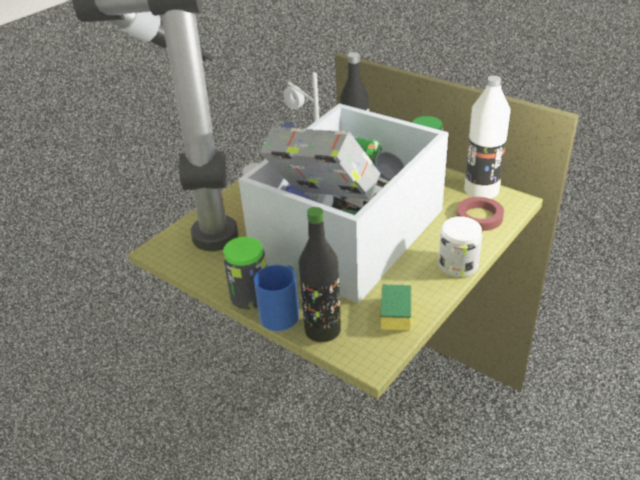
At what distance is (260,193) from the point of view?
4.798 feet

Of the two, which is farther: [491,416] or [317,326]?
[491,416]

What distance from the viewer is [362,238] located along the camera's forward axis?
1.386 meters

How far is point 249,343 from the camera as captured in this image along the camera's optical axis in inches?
101.29

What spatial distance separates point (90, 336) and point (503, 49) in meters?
3.296

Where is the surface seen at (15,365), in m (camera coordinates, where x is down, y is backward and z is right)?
(0.466, -2.543, -1.130)

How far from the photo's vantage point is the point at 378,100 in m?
2.050

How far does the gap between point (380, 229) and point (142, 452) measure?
126.1cm

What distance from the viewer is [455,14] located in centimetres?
510.9

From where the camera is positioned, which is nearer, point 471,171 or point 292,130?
point 292,130

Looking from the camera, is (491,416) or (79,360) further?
(79,360)

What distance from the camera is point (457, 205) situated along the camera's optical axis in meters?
1.739

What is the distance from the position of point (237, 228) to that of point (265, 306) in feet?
1.124

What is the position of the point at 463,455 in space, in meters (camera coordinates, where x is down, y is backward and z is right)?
(0.677, -2.150, 0.451)

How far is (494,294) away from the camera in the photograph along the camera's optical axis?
2.171 meters

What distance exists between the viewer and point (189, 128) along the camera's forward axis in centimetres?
147.1

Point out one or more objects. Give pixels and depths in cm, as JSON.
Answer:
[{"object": "jar", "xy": [243, 270], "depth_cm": 140.0}]

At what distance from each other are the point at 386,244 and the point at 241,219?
0.422 meters
